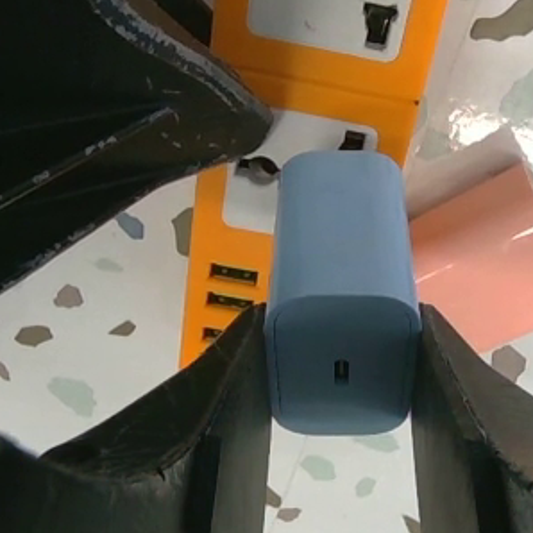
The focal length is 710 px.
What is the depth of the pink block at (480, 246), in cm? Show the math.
Actual span ≈ 4.2 cm
Opposite edges: (456, 197), (524, 333)
Apparent span = √((524 - 456)² + (333 - 197)²) = 152 px
Distance from the camera = focal length × actual span / apparent span = 710 × 4.2 / 152 = 19.6 cm
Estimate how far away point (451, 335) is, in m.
0.122
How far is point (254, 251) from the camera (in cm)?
17.9
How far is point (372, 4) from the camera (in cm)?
14.7
